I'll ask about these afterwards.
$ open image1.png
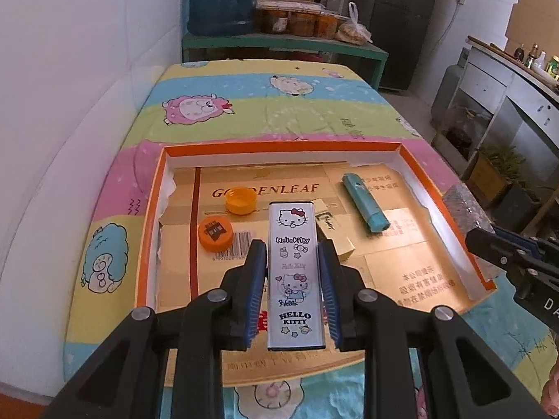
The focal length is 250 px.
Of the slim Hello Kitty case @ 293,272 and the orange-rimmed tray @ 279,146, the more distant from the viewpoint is the orange-rimmed tray.
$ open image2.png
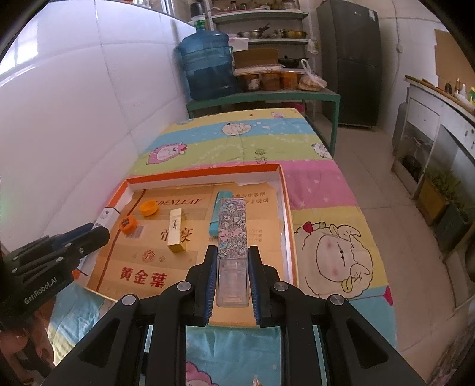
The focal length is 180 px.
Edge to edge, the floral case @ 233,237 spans 1.9 cm.
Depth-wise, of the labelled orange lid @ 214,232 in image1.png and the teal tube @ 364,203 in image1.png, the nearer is the labelled orange lid.
